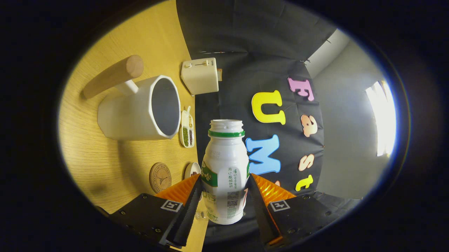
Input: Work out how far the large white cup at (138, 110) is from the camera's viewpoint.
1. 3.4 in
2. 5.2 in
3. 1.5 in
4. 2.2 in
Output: 1
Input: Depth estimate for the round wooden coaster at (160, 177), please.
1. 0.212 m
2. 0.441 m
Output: 1
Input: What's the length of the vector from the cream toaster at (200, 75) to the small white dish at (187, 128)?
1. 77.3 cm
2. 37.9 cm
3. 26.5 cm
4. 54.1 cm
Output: 3
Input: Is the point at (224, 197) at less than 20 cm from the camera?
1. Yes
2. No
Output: 1
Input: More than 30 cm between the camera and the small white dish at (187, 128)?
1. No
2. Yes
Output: 2
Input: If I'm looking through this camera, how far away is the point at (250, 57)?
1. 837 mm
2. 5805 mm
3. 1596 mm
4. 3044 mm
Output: 1
